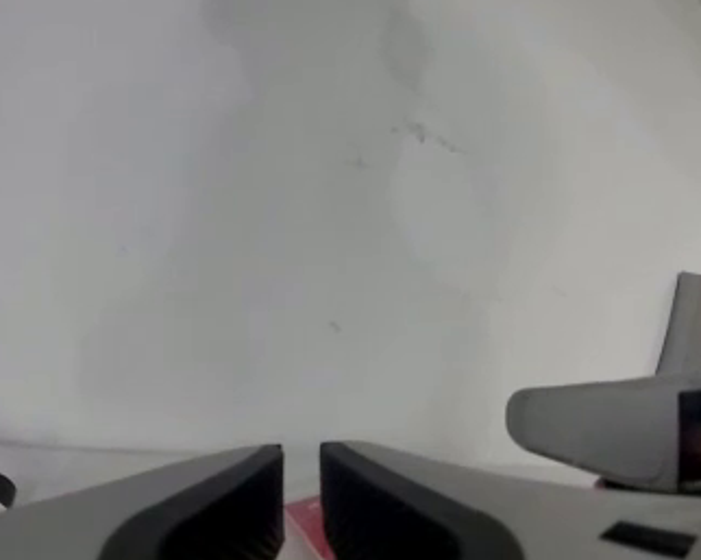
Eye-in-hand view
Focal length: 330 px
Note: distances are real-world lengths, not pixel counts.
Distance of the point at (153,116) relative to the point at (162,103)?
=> 0.5 inches
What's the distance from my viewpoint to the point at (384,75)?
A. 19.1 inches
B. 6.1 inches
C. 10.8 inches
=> C
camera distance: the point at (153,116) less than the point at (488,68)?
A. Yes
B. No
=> A
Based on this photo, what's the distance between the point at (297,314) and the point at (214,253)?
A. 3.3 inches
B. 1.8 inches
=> A
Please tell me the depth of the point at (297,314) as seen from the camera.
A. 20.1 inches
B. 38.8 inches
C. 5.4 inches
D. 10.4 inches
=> D
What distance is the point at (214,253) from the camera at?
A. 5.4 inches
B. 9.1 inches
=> B
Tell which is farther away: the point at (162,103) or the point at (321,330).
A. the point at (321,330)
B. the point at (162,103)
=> A
